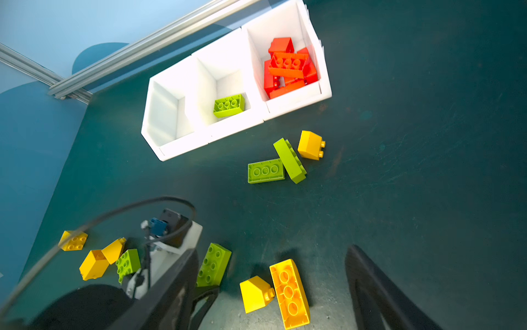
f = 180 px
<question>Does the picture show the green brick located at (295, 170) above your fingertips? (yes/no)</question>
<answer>yes</answer>
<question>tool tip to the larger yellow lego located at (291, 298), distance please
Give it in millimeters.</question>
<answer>~183 mm</answer>
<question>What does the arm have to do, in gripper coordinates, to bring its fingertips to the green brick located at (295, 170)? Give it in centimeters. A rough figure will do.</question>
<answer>right: 4 cm, down: 5 cm, forward: 18 cm</answer>
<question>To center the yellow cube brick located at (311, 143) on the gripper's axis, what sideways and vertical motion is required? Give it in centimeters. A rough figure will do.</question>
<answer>right: 7 cm, down: 2 cm</answer>
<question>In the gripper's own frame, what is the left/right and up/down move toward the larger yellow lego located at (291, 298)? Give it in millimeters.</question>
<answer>right: 31 mm, down: 165 mm</answer>
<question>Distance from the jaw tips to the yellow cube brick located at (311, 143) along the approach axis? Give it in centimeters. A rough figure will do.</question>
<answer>~21 cm</answer>
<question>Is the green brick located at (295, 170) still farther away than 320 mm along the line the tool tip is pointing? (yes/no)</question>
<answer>no</answer>
